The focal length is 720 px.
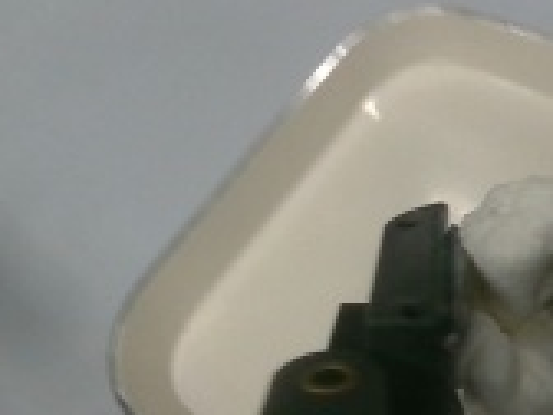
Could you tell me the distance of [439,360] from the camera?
7.3 centimetres

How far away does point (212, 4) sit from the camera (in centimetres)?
31.1

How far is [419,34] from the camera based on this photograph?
0.749 ft

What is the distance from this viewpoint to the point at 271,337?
20.7 centimetres

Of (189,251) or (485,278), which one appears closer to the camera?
(485,278)

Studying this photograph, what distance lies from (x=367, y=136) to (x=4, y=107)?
17.7 cm

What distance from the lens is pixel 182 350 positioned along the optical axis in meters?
0.219

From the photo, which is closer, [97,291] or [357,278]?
[357,278]

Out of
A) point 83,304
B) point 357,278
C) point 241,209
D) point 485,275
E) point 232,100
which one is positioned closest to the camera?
point 485,275

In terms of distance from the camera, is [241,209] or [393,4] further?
[393,4]

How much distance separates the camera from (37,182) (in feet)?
0.974

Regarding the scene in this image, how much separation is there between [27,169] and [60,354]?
90mm

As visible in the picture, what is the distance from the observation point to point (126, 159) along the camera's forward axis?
281 millimetres

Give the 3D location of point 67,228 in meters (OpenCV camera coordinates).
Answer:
(-0.072, 0.008, 0.275)

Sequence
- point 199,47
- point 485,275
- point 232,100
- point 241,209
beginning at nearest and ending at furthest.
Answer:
point 485,275, point 241,209, point 232,100, point 199,47

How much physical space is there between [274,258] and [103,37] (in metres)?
0.157

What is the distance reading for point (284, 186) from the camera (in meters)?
0.230

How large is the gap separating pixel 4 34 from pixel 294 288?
0.227 meters

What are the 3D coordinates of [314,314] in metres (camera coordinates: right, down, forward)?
(0.011, 0.030, 0.205)

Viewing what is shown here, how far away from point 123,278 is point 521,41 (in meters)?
0.148

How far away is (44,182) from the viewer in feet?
0.967

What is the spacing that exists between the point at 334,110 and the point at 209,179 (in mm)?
52

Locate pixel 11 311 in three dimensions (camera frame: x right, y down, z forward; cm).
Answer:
(-8.7, 3.5, 26.5)
